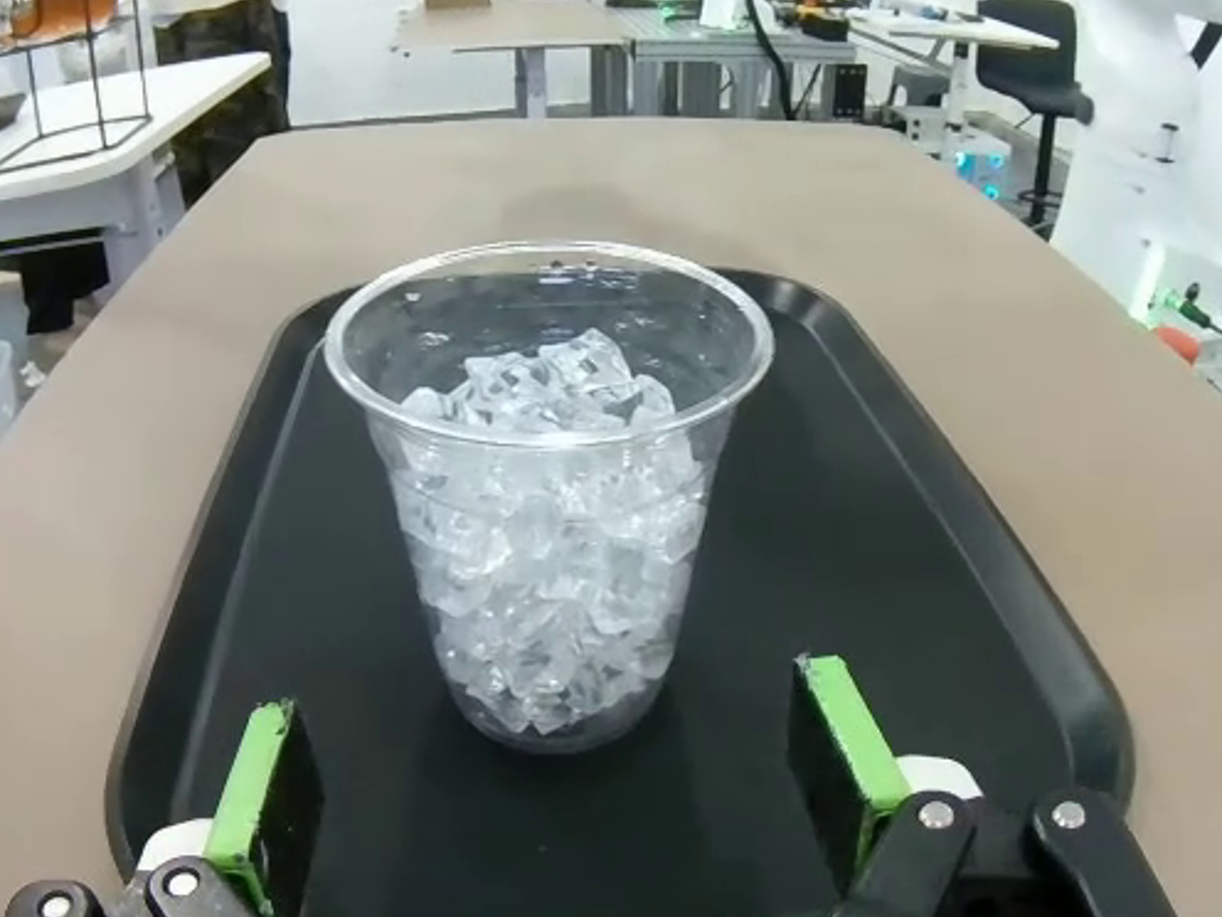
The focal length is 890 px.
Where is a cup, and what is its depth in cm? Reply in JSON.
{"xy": [548, 496], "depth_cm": 16.6}
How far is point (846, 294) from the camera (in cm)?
44.3
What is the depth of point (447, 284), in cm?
20.6
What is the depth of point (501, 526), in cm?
17.1
